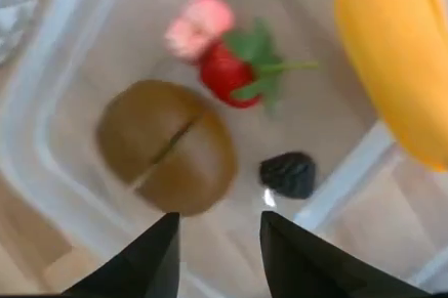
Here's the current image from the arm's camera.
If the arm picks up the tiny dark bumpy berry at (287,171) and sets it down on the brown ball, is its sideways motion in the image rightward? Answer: No
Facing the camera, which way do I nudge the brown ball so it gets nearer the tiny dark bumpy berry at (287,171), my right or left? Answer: Left
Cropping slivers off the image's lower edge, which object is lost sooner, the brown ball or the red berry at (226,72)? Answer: The brown ball
